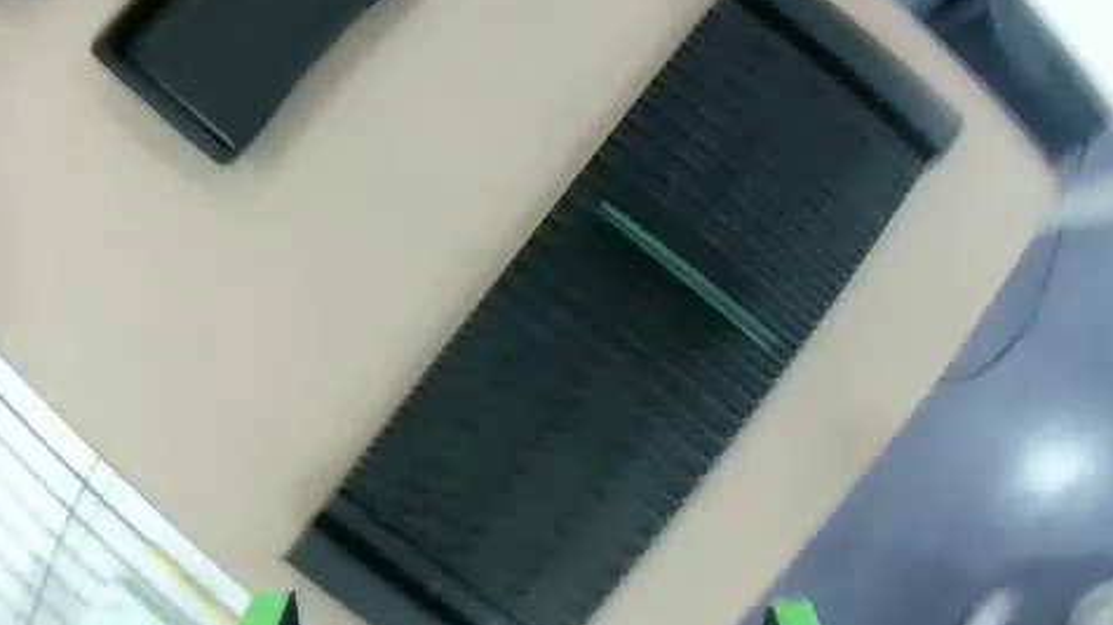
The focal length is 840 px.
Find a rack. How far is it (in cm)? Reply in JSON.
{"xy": [635, 339], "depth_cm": 50.7}
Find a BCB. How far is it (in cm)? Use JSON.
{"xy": [693, 283], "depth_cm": 50.5}
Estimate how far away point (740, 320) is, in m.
0.507
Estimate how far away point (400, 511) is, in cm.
50.4
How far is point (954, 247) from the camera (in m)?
0.532
